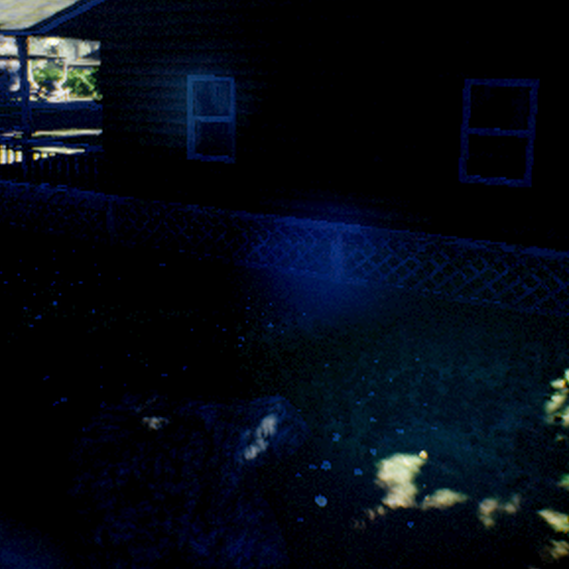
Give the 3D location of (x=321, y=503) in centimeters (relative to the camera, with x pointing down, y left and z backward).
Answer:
(181, -30, -590)

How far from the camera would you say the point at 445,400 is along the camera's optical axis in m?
7.57

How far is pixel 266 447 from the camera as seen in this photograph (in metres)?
6.53

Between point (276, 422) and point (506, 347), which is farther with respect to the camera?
point (506, 347)

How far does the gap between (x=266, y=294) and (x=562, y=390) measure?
4.62m

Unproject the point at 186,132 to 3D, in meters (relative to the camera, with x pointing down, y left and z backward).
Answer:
(-2.92, 1.89, -11.62)

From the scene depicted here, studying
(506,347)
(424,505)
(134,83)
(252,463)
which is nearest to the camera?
(424,505)

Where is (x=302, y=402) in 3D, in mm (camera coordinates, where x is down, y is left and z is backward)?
(1263, -178, -7518)

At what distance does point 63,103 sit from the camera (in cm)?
5844

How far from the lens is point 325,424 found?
280 inches

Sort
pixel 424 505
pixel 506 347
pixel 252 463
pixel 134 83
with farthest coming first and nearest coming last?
pixel 134 83, pixel 506 347, pixel 252 463, pixel 424 505

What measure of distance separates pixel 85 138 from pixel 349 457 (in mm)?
28161

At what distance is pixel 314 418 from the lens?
23.7 ft

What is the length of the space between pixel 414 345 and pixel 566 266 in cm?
275

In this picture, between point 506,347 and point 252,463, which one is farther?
point 506,347

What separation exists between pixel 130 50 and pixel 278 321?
20.2 feet

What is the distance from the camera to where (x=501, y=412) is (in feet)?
24.5

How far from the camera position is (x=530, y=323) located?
979cm

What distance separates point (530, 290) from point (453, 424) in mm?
3734

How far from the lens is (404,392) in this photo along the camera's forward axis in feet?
25.4

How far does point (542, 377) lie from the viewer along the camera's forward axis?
823cm

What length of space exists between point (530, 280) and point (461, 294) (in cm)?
188
